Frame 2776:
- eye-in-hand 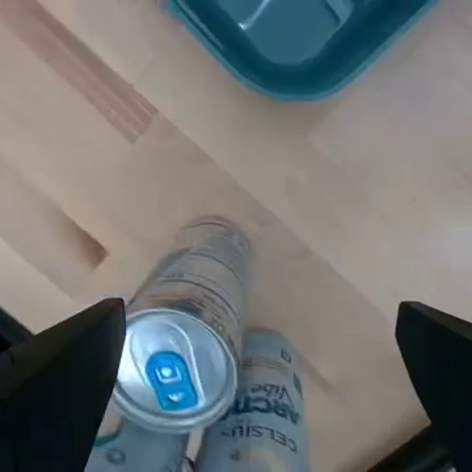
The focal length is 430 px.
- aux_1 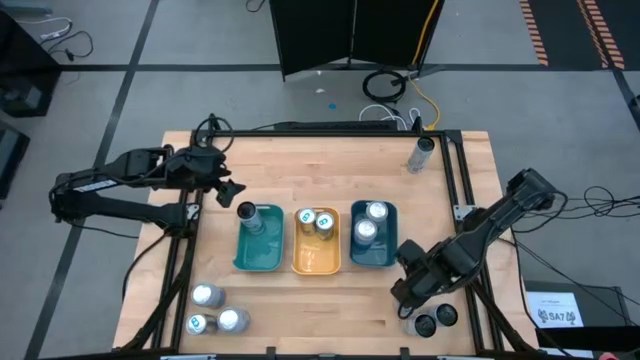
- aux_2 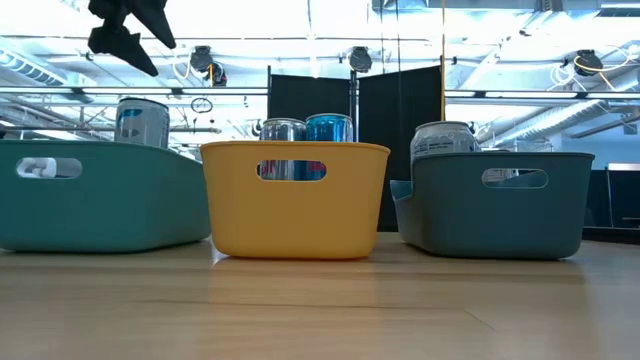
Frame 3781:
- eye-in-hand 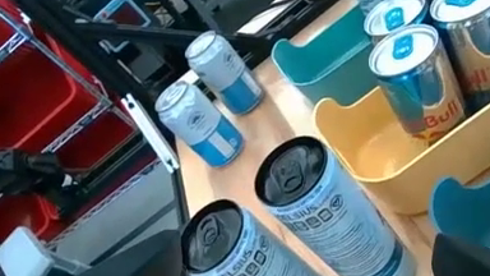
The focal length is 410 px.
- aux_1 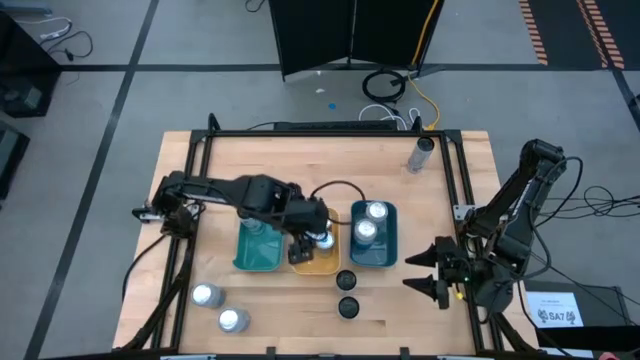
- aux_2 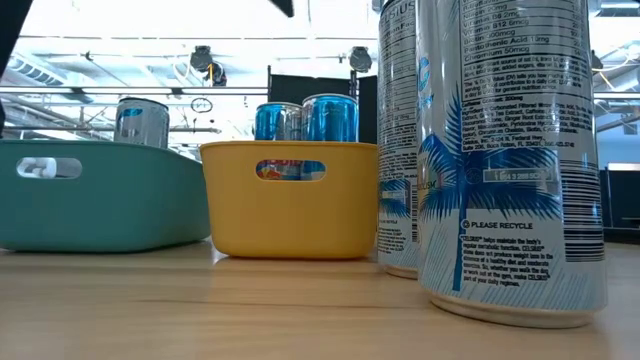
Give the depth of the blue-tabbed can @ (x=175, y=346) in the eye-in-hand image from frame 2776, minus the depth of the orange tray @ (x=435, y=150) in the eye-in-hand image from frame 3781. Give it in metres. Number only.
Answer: -0.16
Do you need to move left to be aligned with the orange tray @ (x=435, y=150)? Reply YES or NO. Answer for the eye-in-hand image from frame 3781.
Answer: NO
